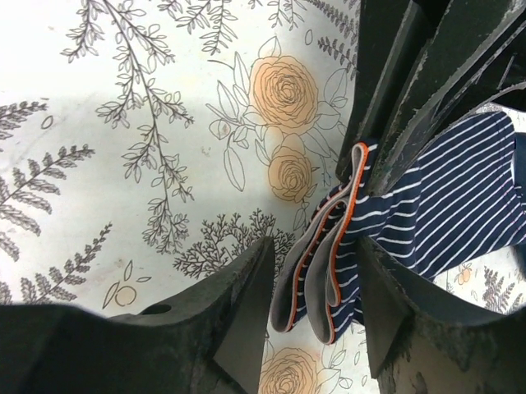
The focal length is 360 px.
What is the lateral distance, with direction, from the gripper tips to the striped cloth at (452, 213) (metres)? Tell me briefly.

About 0.086 metres right.

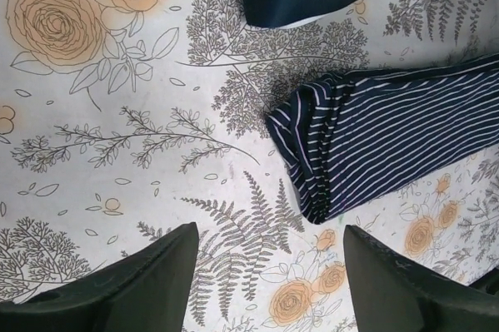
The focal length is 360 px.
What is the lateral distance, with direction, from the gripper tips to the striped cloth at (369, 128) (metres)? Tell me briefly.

About 0.067 metres right.

